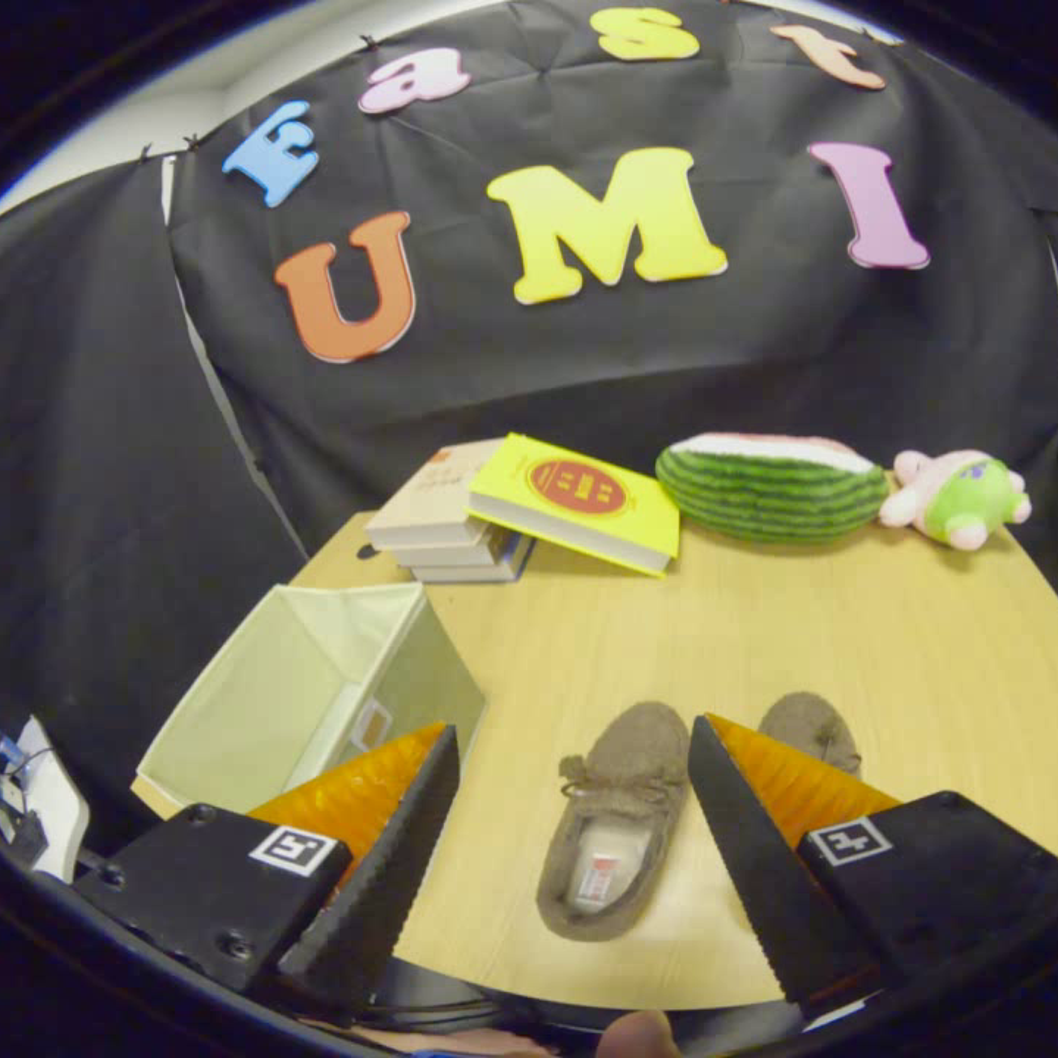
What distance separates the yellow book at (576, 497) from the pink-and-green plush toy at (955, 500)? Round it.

A straight line from the yellow book to the pink-and-green plush toy would be 49 centimetres long.

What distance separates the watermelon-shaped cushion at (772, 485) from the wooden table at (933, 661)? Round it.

A straight line from the watermelon-shaped cushion to the wooden table would be 29 centimetres long.

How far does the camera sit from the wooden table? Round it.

The scene depth at the wooden table is 36 centimetres.

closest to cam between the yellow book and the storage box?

In the depth comparison of the yellow book and the storage box, the closer one is the storage box.

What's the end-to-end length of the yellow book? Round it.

Tip to tip, the yellow book measures about 27 centimetres.

